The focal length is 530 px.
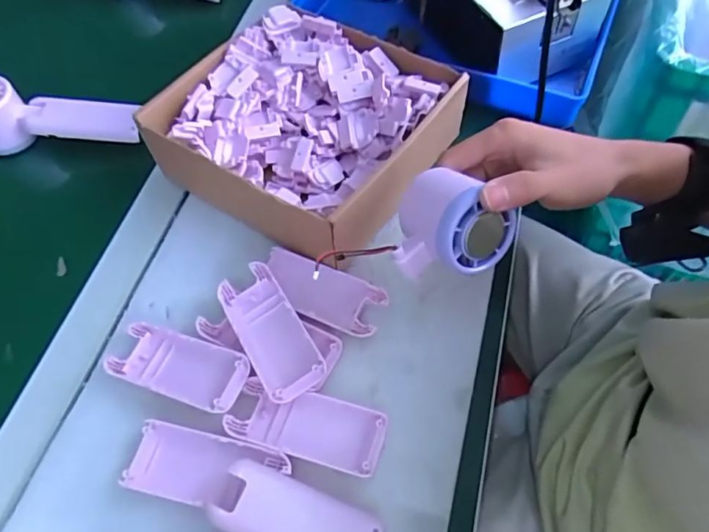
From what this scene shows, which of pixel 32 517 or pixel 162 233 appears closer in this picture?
pixel 32 517

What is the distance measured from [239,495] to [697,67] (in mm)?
489

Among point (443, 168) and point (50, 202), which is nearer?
point (443, 168)

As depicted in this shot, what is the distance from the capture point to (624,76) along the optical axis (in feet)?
1.801

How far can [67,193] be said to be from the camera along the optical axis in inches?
24.31

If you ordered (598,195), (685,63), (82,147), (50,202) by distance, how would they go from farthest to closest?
(50,202) > (82,147) > (685,63) > (598,195)

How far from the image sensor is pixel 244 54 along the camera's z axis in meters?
0.475

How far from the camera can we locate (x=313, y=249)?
41.1 centimetres

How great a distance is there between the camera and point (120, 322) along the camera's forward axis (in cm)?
41.8

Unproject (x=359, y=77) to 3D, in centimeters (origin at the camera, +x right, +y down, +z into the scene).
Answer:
(0.5, -16.5, 46.1)

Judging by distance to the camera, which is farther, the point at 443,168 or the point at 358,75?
the point at 358,75

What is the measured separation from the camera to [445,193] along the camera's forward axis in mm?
337

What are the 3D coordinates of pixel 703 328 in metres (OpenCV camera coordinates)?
(0.199, 0.035, 0.285)

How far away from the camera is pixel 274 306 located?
0.389 metres

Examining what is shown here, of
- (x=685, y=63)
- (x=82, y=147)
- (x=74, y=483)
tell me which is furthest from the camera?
(x=82, y=147)

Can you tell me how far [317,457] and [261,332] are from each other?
0.096 metres

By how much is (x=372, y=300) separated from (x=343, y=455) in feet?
0.377

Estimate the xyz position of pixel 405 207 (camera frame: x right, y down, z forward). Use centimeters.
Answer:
(3.3, -3.7, 33.4)

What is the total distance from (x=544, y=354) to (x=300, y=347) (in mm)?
322

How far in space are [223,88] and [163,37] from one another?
0.364m

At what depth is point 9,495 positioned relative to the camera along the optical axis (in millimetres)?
365

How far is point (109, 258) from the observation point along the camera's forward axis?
46.3 centimetres

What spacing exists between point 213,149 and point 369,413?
0.830ft
